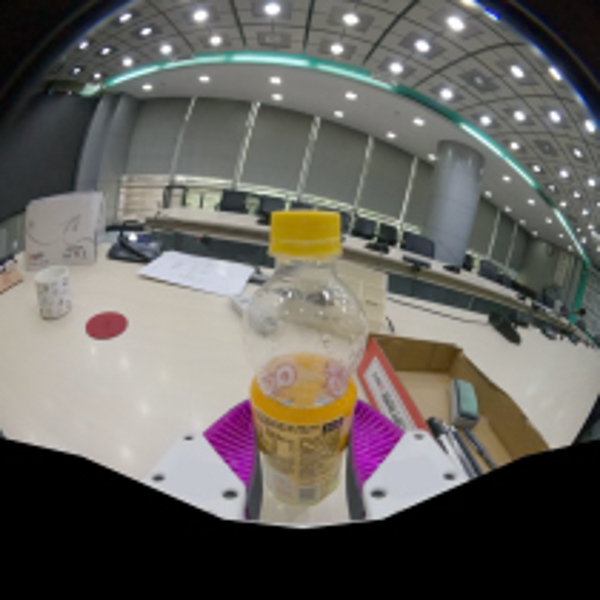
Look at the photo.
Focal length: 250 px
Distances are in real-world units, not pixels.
**Between point (152, 355) and point (421, 204), how far is it? Roughly is fine.**
7.0 metres

**How far does point (475, 161) lie from the point of view of this shot? Roughly is fine.**
3.1 metres

**Where along the depth axis is point (421, 204), counting from the camera? Roughly is fine.**
5.8 metres

